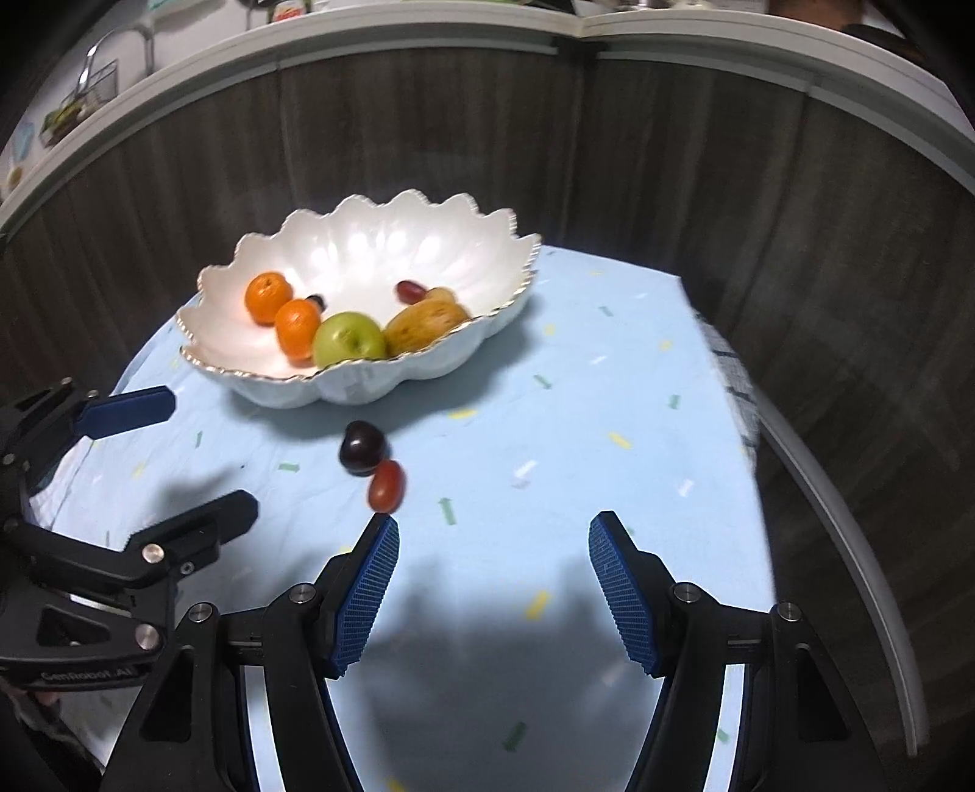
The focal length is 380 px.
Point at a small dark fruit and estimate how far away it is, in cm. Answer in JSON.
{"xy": [364, 446], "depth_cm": 19.0}
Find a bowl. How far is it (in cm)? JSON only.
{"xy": [350, 257], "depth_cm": 33.2}
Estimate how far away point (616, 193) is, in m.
0.439
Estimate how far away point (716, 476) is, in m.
0.195
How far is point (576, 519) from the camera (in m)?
0.183
